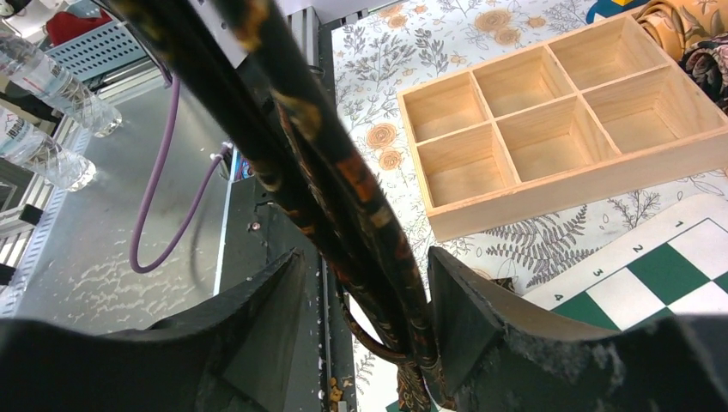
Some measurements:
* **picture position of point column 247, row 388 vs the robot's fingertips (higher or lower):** lower
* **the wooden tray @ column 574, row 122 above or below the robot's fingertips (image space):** above
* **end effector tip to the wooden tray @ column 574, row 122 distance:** 11.5 inches
